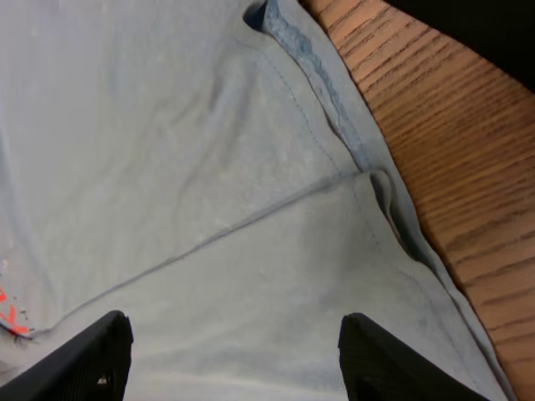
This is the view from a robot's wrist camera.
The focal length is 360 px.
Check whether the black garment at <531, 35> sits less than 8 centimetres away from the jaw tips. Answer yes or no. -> No
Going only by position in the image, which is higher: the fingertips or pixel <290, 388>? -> The fingertips
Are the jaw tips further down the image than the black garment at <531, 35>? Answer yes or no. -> Yes
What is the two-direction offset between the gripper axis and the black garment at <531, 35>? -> Right: 9.5 centimetres and up: 7.1 centimetres
